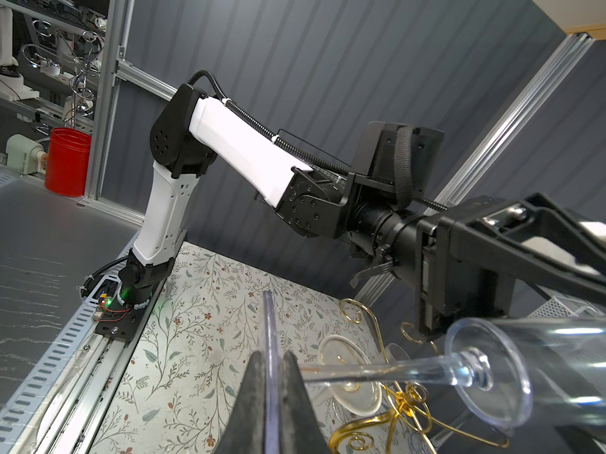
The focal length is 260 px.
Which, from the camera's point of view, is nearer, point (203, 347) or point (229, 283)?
point (203, 347)

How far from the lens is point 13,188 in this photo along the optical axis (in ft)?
1.90

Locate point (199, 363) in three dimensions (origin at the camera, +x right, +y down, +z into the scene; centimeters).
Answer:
(-22.3, 27.1, 52.4)

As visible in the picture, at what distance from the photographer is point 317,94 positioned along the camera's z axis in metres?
0.69

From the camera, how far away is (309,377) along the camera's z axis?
0.387ft

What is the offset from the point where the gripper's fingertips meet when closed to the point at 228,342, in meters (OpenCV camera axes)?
(-0.170, 0.211, 0.502)

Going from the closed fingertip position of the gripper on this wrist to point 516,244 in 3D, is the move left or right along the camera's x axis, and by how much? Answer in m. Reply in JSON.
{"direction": "right", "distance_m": 0.121}

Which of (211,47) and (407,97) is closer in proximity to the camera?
(211,47)

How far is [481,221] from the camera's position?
0.16 m

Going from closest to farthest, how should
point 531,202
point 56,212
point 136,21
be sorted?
point 531,202 → point 136,21 → point 56,212

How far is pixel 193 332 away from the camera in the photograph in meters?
0.57

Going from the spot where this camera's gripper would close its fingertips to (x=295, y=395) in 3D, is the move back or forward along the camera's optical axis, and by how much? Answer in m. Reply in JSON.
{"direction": "back", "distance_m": 0.023}

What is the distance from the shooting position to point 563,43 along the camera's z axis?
72.9 cm

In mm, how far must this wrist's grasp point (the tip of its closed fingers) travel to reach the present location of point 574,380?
133

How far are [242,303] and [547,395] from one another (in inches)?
26.49

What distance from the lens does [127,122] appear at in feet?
2.10

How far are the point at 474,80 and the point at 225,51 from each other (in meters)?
0.67

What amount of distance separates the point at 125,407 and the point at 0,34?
124.2 centimetres

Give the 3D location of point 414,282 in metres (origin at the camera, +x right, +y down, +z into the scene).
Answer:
(0.084, 0.040, 0.209)

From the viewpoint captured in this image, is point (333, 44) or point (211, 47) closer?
point (211, 47)

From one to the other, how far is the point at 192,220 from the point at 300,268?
42.3 centimetres

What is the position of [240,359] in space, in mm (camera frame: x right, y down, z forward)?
(-150, 288, 584)

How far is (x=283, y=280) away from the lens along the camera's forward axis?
0.90 m

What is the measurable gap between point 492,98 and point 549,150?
7.44 inches

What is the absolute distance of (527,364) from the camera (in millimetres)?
124

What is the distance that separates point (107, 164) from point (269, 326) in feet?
2.75

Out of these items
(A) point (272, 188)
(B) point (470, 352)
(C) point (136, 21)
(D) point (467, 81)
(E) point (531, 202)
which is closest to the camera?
(B) point (470, 352)
